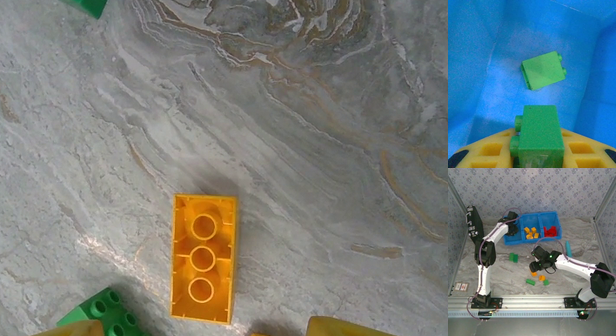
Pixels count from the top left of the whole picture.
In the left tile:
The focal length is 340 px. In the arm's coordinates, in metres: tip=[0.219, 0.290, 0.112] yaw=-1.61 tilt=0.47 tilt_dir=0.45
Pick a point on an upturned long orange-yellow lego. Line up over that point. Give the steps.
Upturned long orange-yellow lego: pixel (203, 258)
Spot straight below the gripper: (245, 265)
Gap right in the image ~ -0.019 m
Gap up in the image ~ 0.006 m
Image right, in the arm's axes = (cos(yaw), sin(yaw)) = (cos(-1.61), sin(-1.61)) = (-0.039, -0.999)
Image up, in the arm's axes = (-sin(yaw), cos(yaw)) = (0.999, -0.039)
Move = gap right * image right + gap up * image up = -0.019 * (-0.039, -0.999) + 0.006 * (0.999, -0.039) = (0.007, 0.019) m
Goal = tip + move = (0.219, 0.290) + (0.007, 0.019) = (0.226, 0.309) m
Distance to move = sqrt(0.007**2 + 0.019**2) = 0.02025 m
Lined up before moving (within 0.02 m)? 0.02025 >= 0.02, so no
